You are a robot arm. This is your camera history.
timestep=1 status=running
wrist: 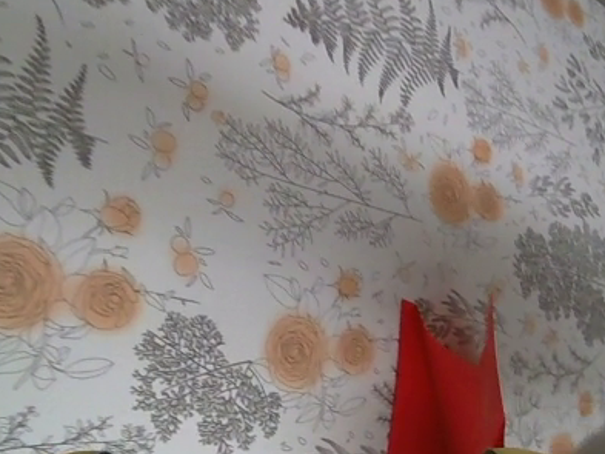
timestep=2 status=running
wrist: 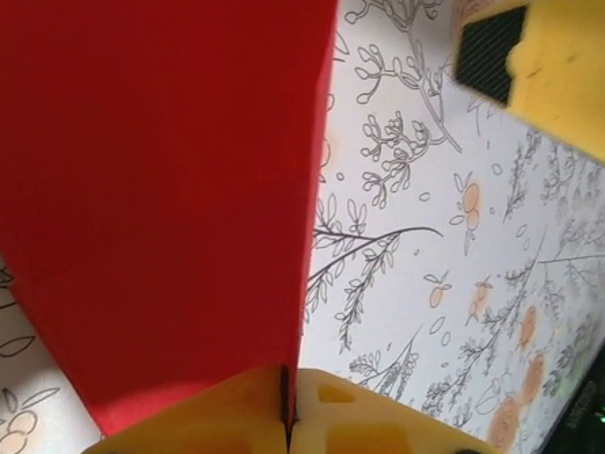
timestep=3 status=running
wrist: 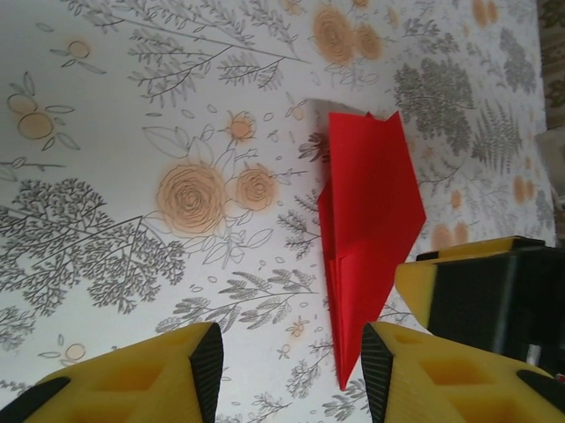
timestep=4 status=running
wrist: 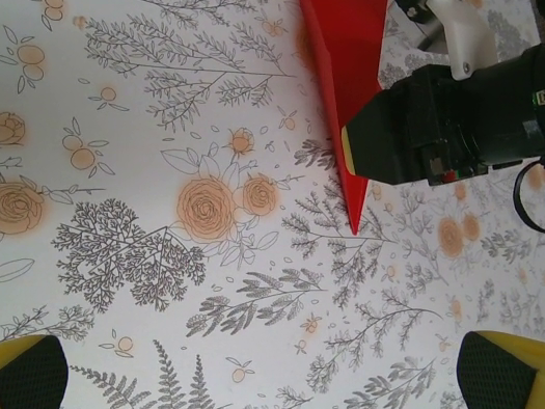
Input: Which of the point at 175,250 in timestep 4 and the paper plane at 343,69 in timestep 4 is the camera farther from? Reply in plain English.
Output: The paper plane at 343,69 in timestep 4 is more distant.
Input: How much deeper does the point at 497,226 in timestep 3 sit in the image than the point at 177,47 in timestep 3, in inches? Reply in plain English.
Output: Around 9 in deeper.
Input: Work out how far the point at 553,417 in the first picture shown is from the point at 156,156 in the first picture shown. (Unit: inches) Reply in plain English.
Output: 14 in
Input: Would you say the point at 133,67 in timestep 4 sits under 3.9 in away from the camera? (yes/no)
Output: No.
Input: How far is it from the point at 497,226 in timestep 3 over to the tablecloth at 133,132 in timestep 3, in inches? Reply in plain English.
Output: Looks like 17 in.
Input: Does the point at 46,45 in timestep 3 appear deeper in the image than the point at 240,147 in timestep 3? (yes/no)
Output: No.
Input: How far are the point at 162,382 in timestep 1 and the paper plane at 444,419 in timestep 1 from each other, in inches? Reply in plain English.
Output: My estimate is 7 in.
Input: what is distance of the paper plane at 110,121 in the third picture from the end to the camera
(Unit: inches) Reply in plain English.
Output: It's 4 in away.
